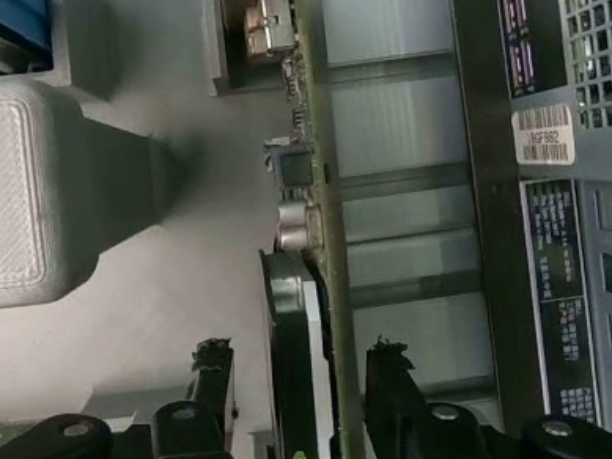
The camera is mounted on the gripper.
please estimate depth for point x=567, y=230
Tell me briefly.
21.3 centimeters, roughly.
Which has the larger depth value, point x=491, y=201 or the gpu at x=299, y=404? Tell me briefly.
The more distant is point x=491, y=201.
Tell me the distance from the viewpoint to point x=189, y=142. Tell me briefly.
Roughly 21.5 centimeters from the viewpoint.
